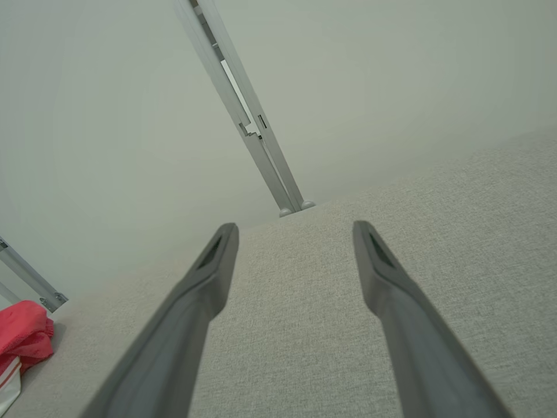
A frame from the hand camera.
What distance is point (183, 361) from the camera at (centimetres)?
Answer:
Around 6 centimetres.
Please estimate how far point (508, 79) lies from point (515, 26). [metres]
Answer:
0.10 metres or so.
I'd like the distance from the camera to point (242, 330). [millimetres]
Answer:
It's 302 millimetres away.
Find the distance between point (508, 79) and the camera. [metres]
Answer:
Roughly 0.59 metres.
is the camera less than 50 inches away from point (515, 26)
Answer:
Yep.
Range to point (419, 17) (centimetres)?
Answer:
Close to 56 centimetres.
